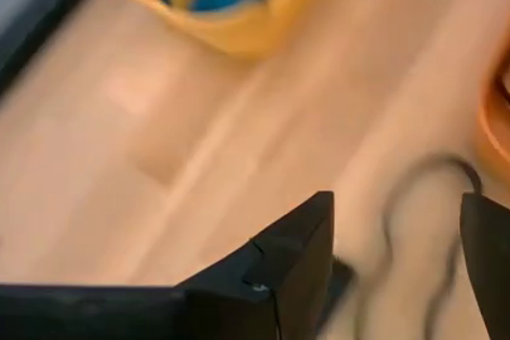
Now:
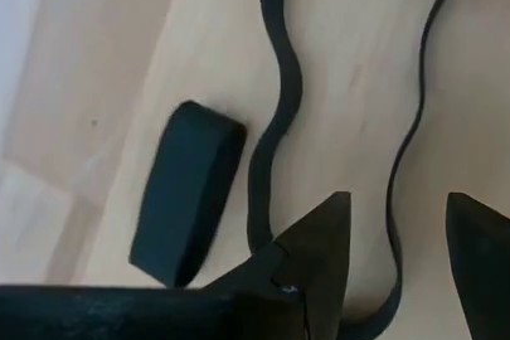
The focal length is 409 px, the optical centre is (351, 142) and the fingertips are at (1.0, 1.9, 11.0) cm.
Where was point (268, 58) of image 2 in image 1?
[377, 238]
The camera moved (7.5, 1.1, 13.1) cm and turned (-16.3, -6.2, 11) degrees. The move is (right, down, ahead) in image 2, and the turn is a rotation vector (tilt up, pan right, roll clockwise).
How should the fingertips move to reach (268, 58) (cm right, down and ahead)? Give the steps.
In image 1: (377, 238)
Lens distortion: small
With the camera's turn undone = (377, 238) rotated by (16.3, 6.2, -11) degrees = (427, 110)
Parallax in x = 427 − 268 = 159 px
Pixels from centre = 427 − 351 = 76 px
Depth = (focal length × move right − pixels from centre × move ahead) / parallax = (409 × 7.5 − 76 × 13.1) / 159 = (3067.5 − 995.6) / 159 = 2071.9 / 159 = 13.0 cm
Right of the camera = (x − centre x) × depth / focal length = (268 − 351) × 13.0 / 409 = -2.6 cm
Down from the camera = (y − centre y) × depth / focal length = (58 − 142) × 13.0 / 409 = -2.7 cm
From the fingertips = (right, down, depth) − fingertips = (-2.6, -2.7, 13.0) − (1.0, 1.9, 11.0) = (-3.6, -4.6, 2.0) cm
Between the fingers? no
